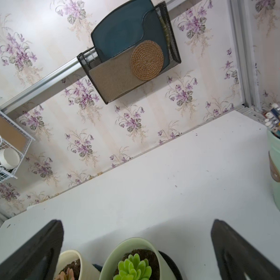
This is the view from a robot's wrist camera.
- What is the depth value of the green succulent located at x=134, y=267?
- About 9.1 in.
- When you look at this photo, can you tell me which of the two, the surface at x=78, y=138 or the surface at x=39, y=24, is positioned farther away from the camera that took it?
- The surface at x=78, y=138.
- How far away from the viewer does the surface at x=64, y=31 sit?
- About 19.3 in.
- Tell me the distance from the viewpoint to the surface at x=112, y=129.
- About 25.2 in.
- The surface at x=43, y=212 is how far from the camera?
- About 25.0 in.
